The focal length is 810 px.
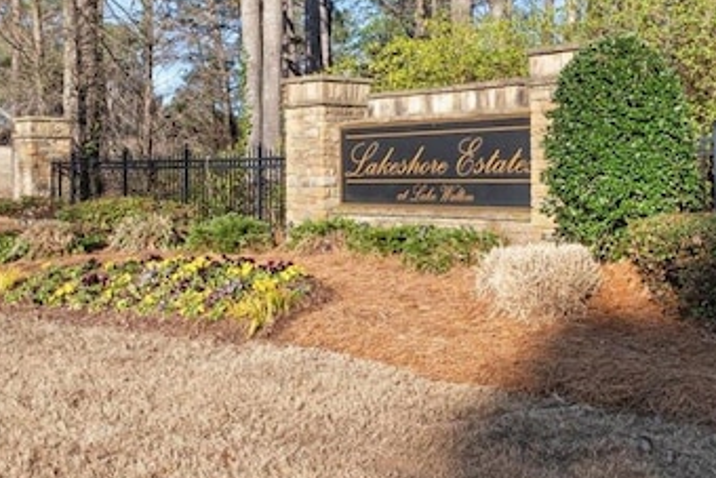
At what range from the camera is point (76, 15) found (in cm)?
1340

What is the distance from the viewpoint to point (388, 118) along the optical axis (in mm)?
8643

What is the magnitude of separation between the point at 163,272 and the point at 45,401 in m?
2.51

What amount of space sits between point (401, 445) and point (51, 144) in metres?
11.4

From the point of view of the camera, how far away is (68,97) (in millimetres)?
14156

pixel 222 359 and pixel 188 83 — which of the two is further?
pixel 188 83

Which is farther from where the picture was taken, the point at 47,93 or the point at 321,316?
the point at 47,93

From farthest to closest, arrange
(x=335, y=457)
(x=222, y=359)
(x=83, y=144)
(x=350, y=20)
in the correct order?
(x=350, y=20)
(x=83, y=144)
(x=222, y=359)
(x=335, y=457)

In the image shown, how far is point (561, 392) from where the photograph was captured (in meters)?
4.19

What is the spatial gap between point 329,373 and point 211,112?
60.2 feet

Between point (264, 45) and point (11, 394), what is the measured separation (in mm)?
8706

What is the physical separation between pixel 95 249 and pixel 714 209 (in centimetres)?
664

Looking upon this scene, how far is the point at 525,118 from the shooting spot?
283 inches

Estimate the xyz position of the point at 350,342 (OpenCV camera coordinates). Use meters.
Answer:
(-0.04, 0.65, 5.26)

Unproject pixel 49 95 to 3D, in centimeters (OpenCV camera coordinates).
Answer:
(-719, -338, 1924)

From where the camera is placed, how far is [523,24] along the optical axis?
9593mm

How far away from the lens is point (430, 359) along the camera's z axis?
4.84 metres

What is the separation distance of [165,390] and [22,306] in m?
3.03

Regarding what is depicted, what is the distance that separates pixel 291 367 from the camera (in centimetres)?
470

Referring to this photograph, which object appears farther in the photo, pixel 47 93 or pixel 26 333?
pixel 47 93

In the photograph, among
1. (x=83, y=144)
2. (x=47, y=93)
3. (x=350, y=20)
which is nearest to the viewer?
(x=83, y=144)

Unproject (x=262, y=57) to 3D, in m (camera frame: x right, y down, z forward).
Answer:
(-1.43, -2.72, 12.05)

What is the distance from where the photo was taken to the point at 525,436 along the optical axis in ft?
11.6
